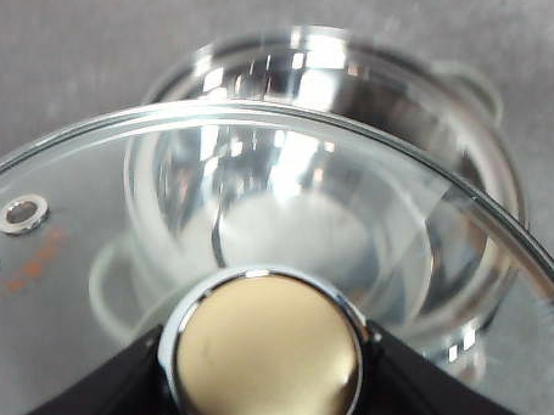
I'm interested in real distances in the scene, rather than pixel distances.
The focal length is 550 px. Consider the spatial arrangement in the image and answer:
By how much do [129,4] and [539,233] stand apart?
45.5cm

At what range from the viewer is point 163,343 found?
4.50 inches

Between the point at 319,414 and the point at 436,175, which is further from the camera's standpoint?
the point at 436,175

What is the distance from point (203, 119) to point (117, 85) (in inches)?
13.77

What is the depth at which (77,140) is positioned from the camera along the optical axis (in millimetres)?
191

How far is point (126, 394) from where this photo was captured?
0.093 meters

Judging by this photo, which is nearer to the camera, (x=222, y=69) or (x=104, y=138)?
(x=104, y=138)

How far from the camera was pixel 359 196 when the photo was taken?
0.204m

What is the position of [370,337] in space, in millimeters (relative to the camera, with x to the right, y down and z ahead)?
(20, 28, 118)

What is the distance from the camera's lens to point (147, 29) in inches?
22.04

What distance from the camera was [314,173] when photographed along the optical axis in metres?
0.204

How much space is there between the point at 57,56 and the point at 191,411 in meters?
0.510

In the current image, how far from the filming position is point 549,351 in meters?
0.171

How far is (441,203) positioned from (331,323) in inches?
3.83

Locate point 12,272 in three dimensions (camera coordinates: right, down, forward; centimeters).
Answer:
(-8.7, 2.1, 18.1)

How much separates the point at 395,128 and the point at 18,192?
28.1 cm

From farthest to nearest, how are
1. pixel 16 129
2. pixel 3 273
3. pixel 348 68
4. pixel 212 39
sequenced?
pixel 212 39
pixel 16 129
pixel 348 68
pixel 3 273

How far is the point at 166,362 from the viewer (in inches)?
4.36

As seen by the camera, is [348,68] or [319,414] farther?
[348,68]

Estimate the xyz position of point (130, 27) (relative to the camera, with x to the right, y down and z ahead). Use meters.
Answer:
(-0.146, -0.180, 0.559)

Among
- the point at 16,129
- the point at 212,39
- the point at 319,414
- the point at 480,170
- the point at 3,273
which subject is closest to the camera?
the point at 319,414

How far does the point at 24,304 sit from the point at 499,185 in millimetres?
287

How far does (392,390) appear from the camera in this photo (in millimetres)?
100
